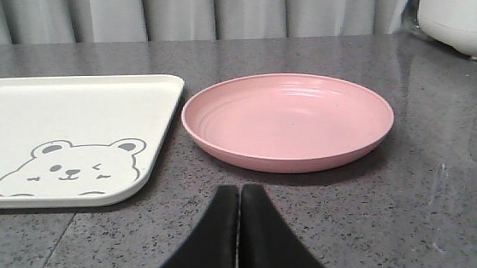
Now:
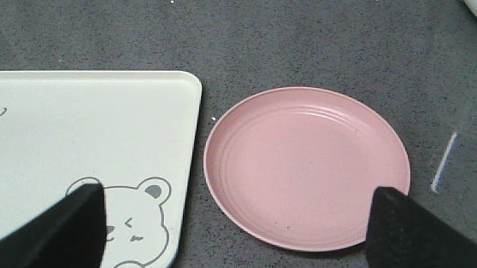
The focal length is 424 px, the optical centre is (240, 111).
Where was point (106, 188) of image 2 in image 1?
[76, 146]
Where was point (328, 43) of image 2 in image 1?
[307, 64]
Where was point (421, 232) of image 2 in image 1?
on the gripper
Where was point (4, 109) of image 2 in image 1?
out of view
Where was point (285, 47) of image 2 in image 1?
[266, 67]
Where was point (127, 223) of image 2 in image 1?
[95, 167]
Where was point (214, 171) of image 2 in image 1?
[193, 124]
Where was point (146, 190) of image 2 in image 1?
[119, 146]
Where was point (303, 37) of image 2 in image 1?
[283, 62]
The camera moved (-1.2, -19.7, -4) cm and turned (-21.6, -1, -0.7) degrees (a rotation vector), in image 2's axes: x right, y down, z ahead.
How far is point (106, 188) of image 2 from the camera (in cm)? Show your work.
Same point in image 1: (76, 146)
Lens distortion: small
Corrected for the turn = (76, 146) rotated by (21.6, 1, 0.7) degrees = (78, -19)
Disparity in y = -19 − 188 = -207 px
Pixels from centre = -19 − 111 = -130 px
Depth = (focal length × move down − pixels from centre × move ahead) ÷ disparity = (424 × (-19.7) − (-130) × (-4)) ÷ (-207) = (-8352.8 − 520) ÷ (-207) = -8872.8 ÷ (-207) = 42.9 cm
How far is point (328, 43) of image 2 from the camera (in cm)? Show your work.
Same point in image 1: (307, 64)
Lens distortion: small
Corrected for the turn = (307, 64) rotated by (21.6, 1, 0.7) degrees = (325, -113)
Disparity in y = -113 − 43 = -156 px
Pixels from centre = -113 − 111 = -224 px
Depth = (focal length × move down − pixels from centre × move ahead) ÷ disparity = (424 × (-19.7) − (-224) × (-4)) ÷ (-156) = (-8352.8 − 896) ÷ (-156) = -9248.8 ÷ (-156) = 59.3 cm
